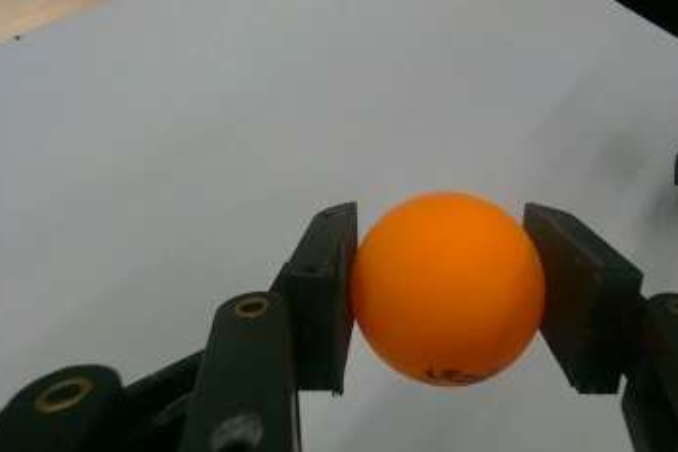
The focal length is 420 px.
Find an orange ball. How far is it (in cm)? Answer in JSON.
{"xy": [447, 284], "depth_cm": 7.9}
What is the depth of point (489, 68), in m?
0.309
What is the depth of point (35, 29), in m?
0.243
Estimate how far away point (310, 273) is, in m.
0.077
